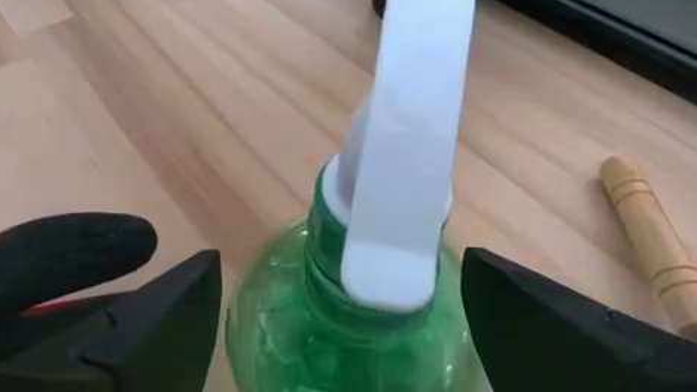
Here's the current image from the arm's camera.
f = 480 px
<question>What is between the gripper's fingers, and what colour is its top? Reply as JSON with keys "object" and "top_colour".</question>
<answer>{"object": "green bottle", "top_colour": "white"}</answer>
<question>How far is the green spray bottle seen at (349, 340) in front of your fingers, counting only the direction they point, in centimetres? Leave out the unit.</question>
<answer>1.0</answer>
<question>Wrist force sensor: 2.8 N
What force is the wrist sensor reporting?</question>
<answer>2.8 N</answer>
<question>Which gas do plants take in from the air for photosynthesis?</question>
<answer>Carbon dioxide</answer>
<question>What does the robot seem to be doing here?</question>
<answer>Grasping a green bottle</answer>
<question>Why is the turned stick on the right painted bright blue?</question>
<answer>It isn't blue; it's light brown.</answer>
